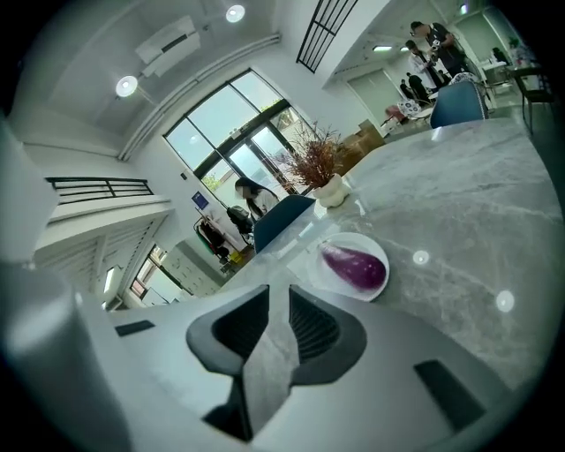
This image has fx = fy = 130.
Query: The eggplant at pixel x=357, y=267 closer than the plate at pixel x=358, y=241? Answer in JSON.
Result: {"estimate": true}
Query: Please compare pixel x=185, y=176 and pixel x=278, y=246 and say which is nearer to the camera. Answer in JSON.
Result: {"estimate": "pixel x=278, y=246"}
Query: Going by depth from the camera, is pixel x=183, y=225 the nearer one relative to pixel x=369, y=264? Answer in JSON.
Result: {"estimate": false}
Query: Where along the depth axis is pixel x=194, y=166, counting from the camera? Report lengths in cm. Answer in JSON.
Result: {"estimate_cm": 329.9}
